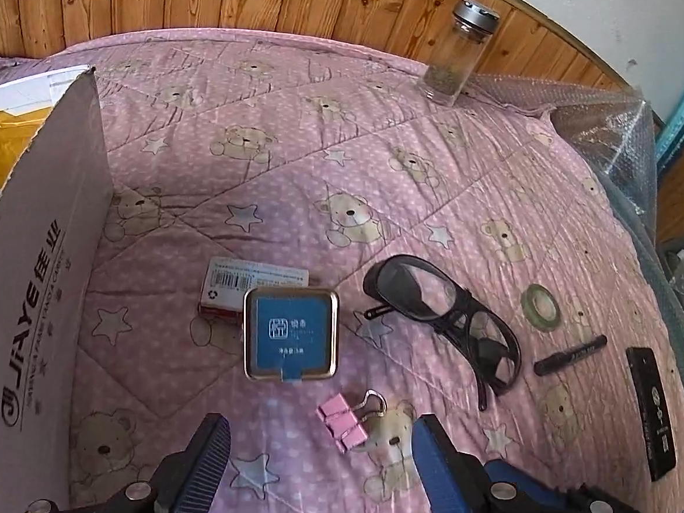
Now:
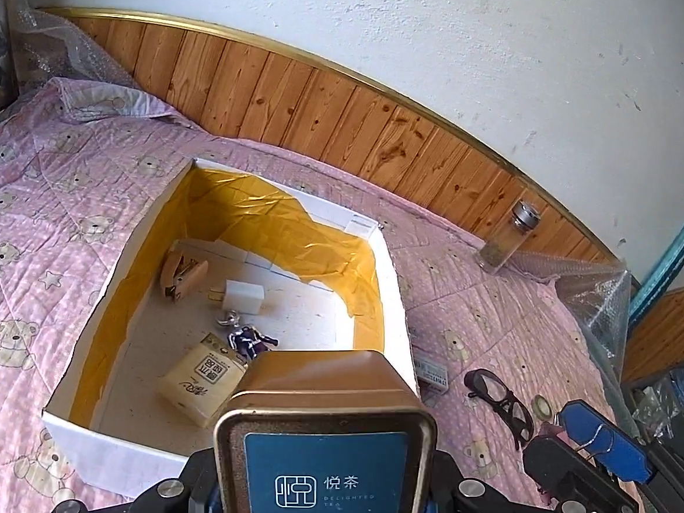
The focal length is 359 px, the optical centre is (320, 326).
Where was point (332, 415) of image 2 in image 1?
moved
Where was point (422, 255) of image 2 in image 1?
[312, 94]
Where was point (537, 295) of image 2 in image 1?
[527, 130]
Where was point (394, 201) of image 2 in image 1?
[278, 40]
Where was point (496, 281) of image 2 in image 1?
[456, 114]
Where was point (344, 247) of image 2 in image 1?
hidden
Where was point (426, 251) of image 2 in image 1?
[321, 87]
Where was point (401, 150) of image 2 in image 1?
out of view
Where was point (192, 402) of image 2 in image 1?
out of view
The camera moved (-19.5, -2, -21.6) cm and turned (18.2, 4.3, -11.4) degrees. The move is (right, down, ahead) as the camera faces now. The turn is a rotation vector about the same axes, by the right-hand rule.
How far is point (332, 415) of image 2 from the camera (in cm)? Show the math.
Same point in image 1: it moved, so can't triangulate
Depth by eye ~ 7.0 cm
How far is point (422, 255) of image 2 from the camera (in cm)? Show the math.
Same point in image 1: (312, 94)
Lens distortion: too large to triangulate
Depth by eye ~ 66.6 cm
